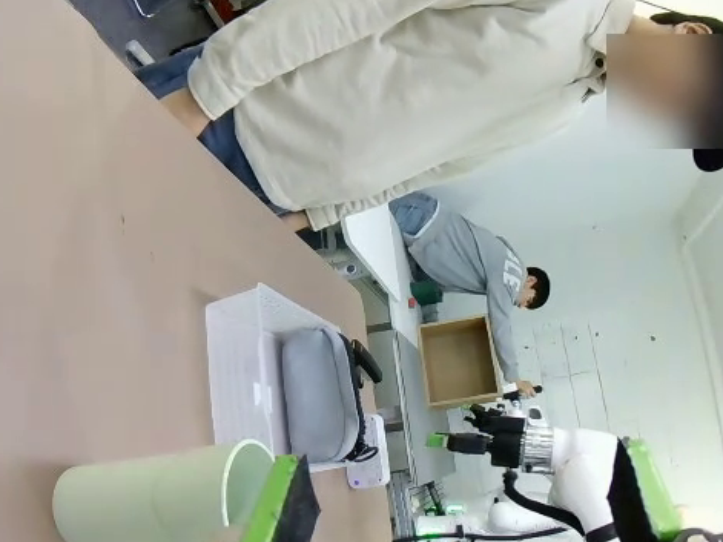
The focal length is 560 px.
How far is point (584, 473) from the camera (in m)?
0.871
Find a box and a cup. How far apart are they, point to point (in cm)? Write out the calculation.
Box: at (456, 347), depth ≈ 238.3 cm
Cup: at (166, 505), depth ≈ 29.1 cm
Offset across the image ≈ 32.7 cm
Depth offset = 238.3 − 29.1 = 209.2 cm
Straight-line distance = √(offset across the image² + depth offset²) = √(32.7² + 209.2²) = 211.7 cm
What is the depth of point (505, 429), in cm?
93.5
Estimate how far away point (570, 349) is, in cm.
348.4
